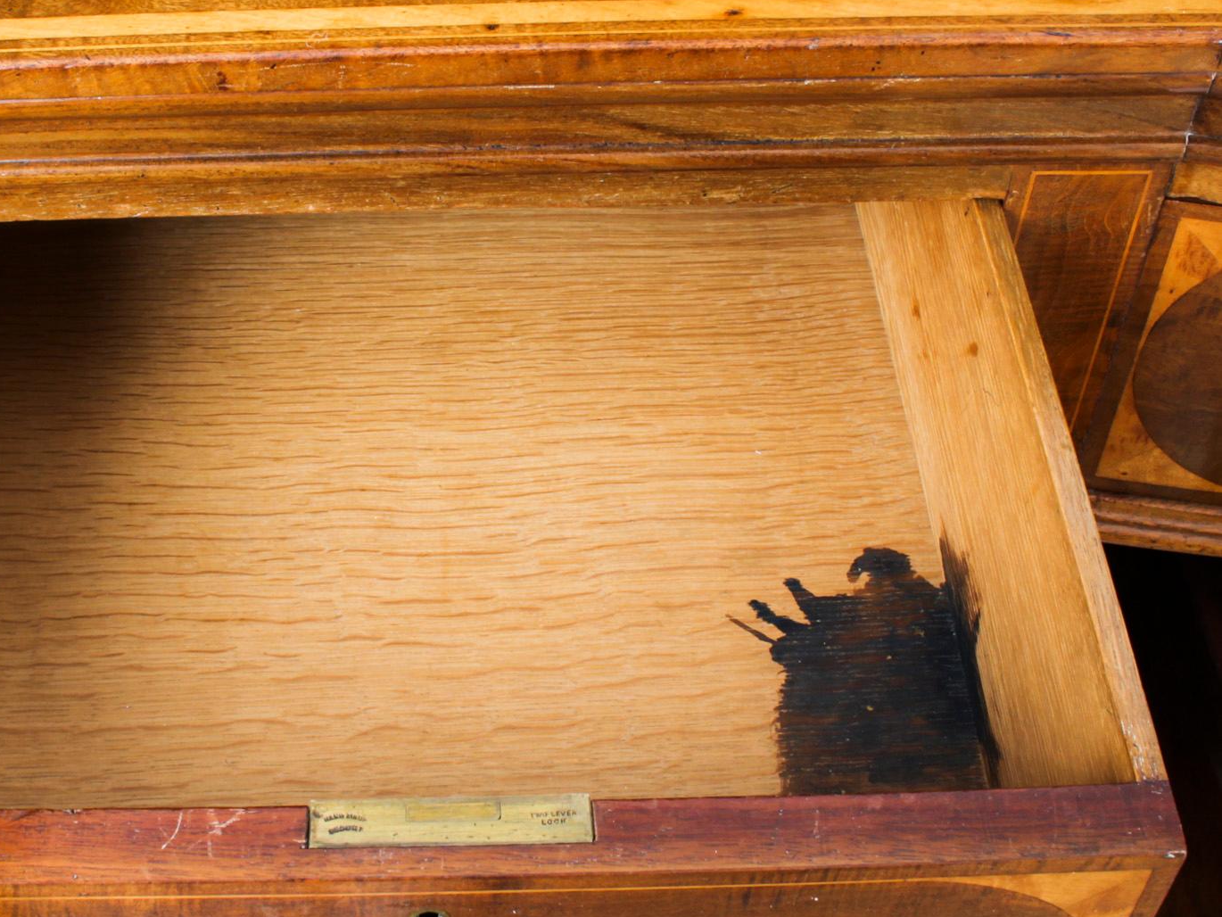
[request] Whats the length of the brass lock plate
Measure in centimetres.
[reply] Looks like 7.0 centimetres.
